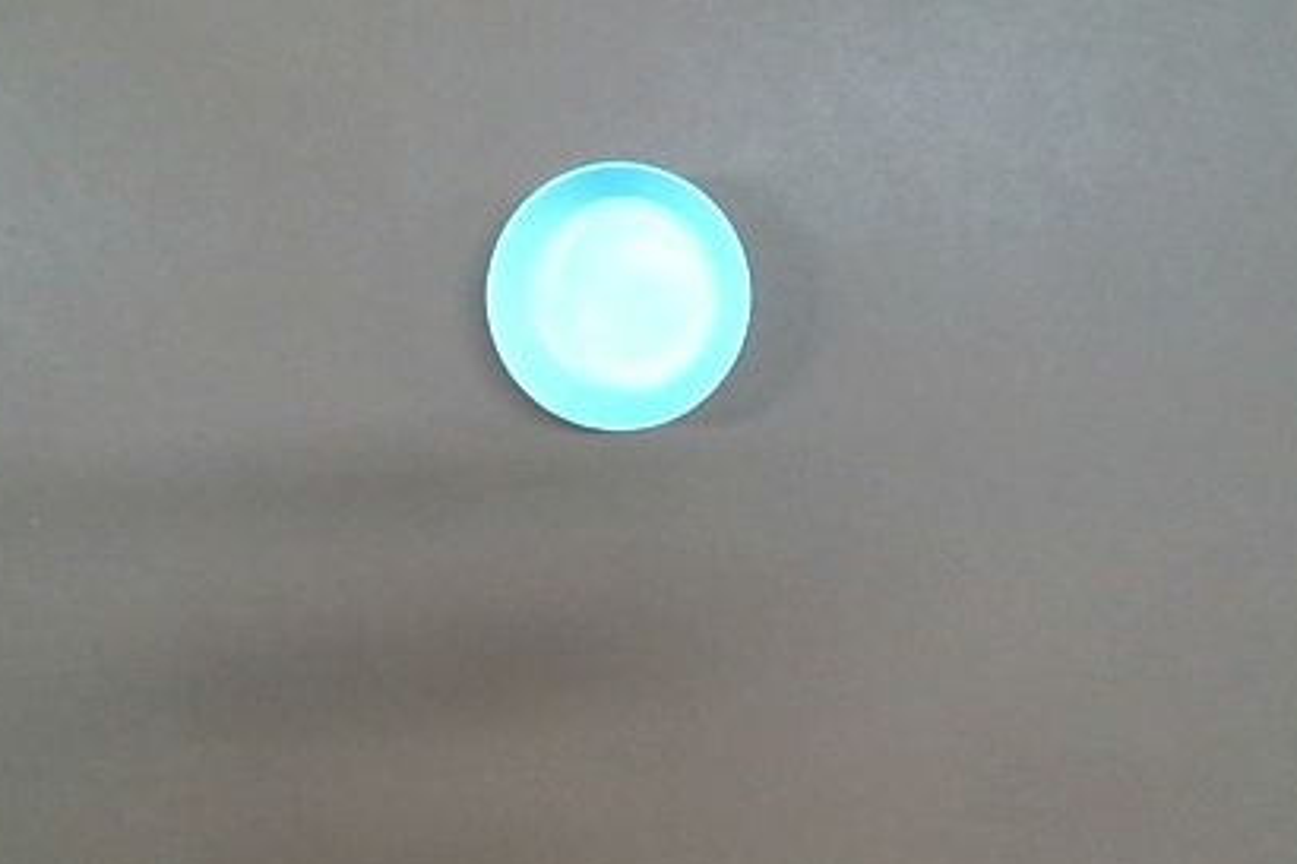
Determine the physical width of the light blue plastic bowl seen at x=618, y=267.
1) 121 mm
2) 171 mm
1
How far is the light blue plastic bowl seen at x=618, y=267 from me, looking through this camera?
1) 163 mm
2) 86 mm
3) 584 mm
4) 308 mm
3
